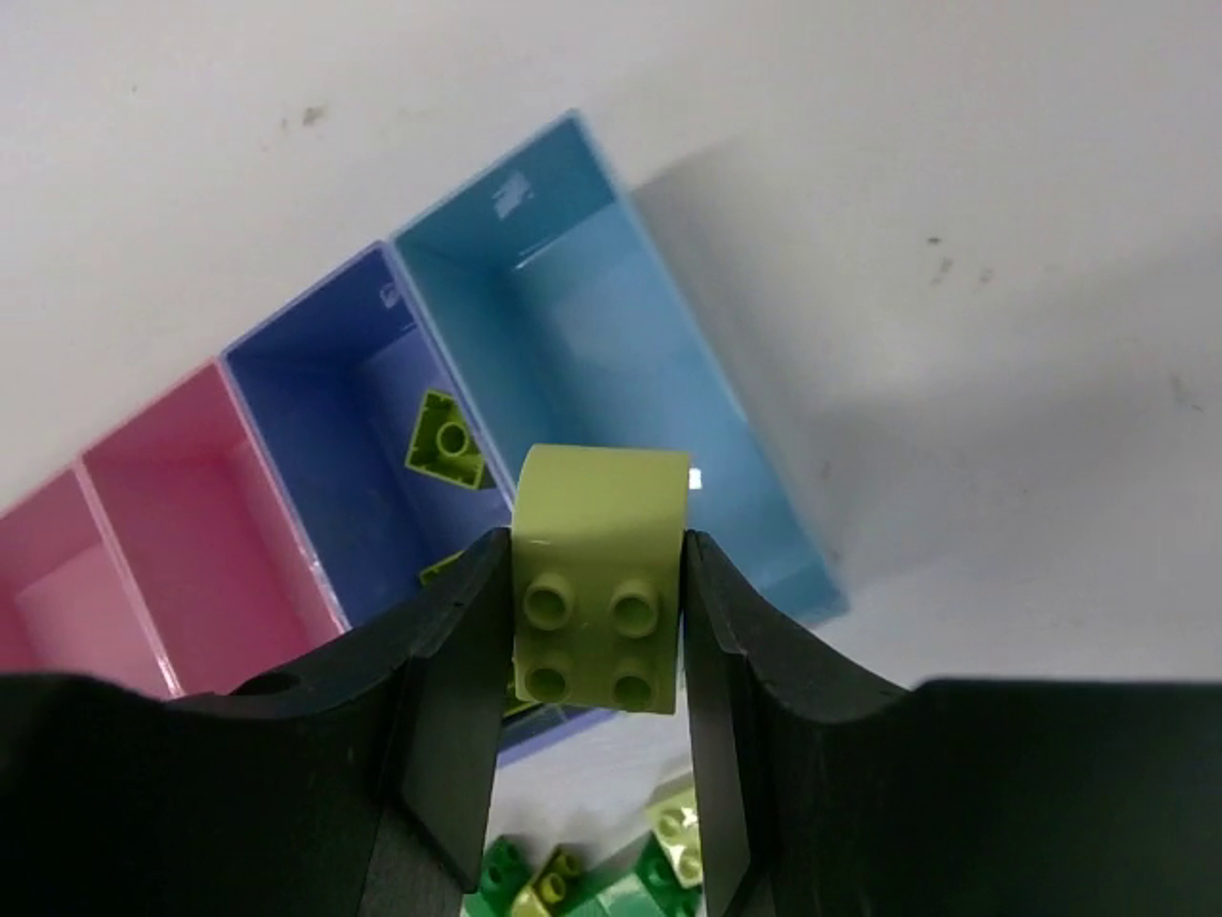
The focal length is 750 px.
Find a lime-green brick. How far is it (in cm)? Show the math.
Pixel: (602, 501)
Endpoints: (587, 707), (603, 448)
Apparent span = sqrt((603 - 587)**2 + (707 - 448)**2) = 259 px
Real span ~ 4.9 cm
Depth = focal length * real span / apparent span = 750 * 4.9 / 259 = 14.2 cm
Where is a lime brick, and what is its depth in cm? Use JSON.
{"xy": [443, 440], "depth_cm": 28.5}
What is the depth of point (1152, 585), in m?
0.246
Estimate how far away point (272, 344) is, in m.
0.265
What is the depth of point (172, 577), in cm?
28.2
